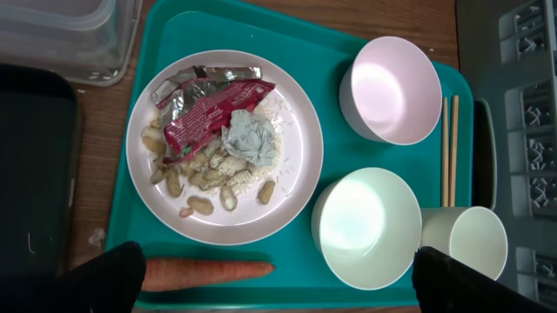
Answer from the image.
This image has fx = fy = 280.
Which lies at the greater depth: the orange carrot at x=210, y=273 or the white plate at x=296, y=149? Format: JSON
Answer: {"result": "white plate"}
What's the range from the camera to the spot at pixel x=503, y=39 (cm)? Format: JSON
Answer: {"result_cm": 35.1}
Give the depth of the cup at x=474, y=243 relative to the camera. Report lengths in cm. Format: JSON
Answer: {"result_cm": 29.7}
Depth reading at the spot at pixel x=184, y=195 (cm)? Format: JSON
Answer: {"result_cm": 26.6}
